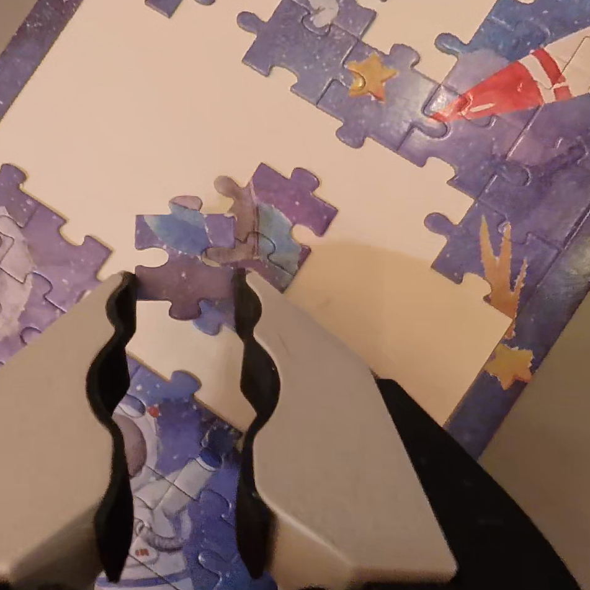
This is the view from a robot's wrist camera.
Looking at this photo, what's the depth of pixel x=169, y=91?
0.180 m
How far from the camera would you say pixel x=479, y=205 is?
0.187 m
Estimate the distance between the camera and pixel x=125, y=195.
0.172 m
